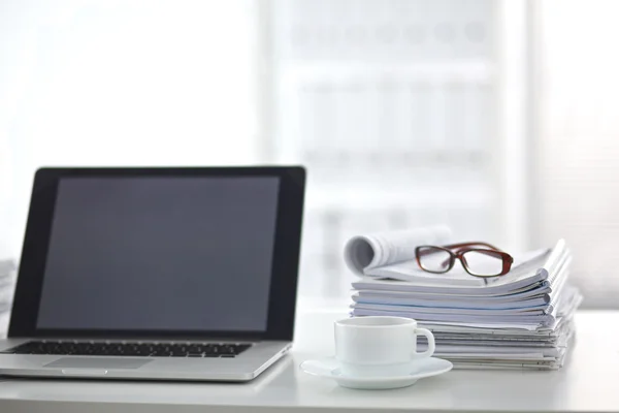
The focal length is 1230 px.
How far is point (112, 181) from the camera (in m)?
1.618
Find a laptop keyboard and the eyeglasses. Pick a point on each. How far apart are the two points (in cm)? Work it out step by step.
Laptop keyboard: pixel (132, 348), depth: about 145.2 cm
Eyeglasses: pixel (466, 256), depth: about 155.9 cm
Offset in the image plane: about 42.2 cm
Depth offset = 155.9 - 145.2 = 10.7 cm
Distance = sqrt(offset in the image plane^2 + depth offset^2) = sqrt(42.2^2 + 10.7^2) = 43.5 cm
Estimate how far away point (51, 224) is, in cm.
160.5
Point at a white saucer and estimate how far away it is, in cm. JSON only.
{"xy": [376, 381], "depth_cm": 124.0}
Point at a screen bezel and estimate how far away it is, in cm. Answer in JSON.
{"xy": [279, 257], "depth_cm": 153.8}
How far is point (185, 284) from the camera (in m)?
1.552
